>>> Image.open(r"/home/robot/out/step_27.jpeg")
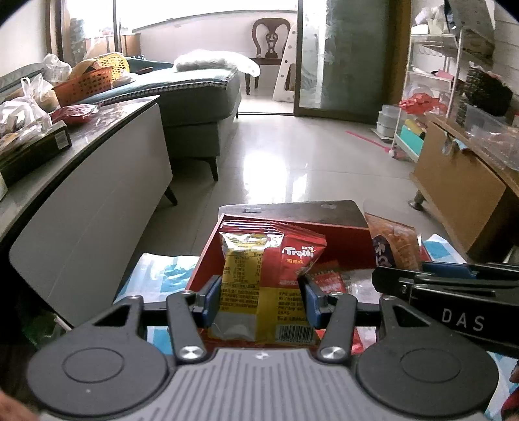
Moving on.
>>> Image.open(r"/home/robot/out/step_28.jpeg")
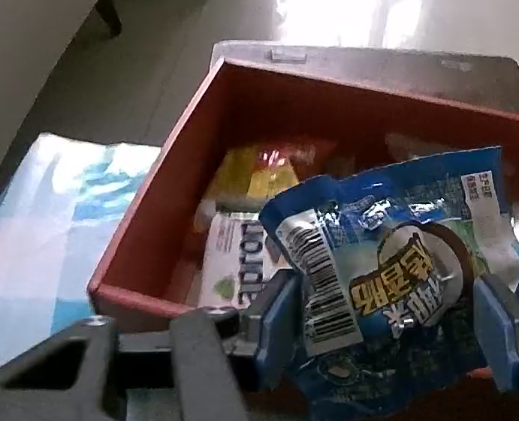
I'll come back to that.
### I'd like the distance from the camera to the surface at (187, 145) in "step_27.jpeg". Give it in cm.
80.6

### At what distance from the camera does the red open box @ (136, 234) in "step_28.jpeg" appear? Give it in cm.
25.0

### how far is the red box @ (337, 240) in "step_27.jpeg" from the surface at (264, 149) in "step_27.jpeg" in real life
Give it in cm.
96.9

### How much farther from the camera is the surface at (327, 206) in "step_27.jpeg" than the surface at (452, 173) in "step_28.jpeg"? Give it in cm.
29.7

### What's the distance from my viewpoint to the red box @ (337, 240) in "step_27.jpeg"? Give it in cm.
31.2

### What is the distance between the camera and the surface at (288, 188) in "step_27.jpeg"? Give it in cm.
92.8

